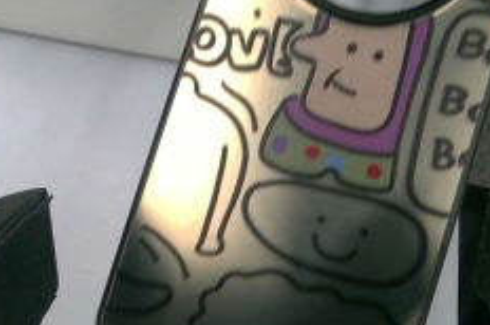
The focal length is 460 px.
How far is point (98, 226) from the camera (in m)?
0.23
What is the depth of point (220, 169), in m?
0.12
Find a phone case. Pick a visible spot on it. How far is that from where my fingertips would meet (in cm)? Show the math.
Where the fingertips would meet: pixel (259, 205), depth ≈ 11.2 cm
Phone case: pixel (269, 296), depth ≈ 11.4 cm
Forward = object depth - fingertip depth = 11.4 - 11.2 = 0.2 cm
Right of the fingertips ≈ 0.3 cm
Down from the fingertips ≈ 2.3 cm
Straight-line distance = sqrt(forward^2 + right^2 + down^2) = sqrt(0.2^2 + 0.3^2 + 2.3^2) = 2.3 cm
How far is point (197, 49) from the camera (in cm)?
12.5
